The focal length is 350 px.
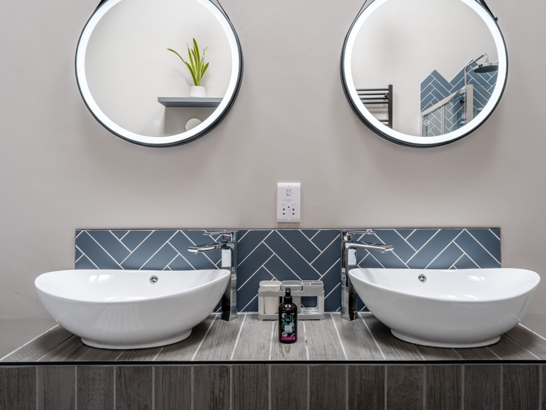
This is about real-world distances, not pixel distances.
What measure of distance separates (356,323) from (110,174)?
0.99 m

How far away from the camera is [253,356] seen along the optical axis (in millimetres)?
889

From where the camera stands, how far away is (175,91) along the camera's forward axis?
4.13ft

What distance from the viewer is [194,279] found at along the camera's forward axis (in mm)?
1214

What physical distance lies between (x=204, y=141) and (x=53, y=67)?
599 millimetres

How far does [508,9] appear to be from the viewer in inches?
49.4

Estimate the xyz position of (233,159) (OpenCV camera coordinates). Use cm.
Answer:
(-14, -16, 127)

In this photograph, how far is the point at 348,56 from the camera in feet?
4.02

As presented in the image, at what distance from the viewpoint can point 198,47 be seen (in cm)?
125

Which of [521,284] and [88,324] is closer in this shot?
[88,324]

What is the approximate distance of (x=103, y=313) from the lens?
0.85 m

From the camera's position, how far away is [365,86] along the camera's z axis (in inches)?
48.7

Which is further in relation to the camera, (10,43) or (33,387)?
(10,43)

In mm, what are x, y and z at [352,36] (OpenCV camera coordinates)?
(278, -587, 1227)

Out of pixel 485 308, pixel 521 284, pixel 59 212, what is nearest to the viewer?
pixel 485 308

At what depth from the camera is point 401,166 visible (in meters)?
1.25

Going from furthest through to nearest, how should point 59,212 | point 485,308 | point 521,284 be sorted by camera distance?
point 59,212, point 521,284, point 485,308

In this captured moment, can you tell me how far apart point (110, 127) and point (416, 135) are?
1.07m

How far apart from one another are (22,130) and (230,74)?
2.52ft

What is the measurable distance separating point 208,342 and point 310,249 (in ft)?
1.52

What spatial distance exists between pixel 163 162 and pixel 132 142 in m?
0.13

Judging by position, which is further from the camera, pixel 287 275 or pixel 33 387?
pixel 287 275

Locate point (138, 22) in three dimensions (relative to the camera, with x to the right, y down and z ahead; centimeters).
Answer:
(-47, -64, 126)
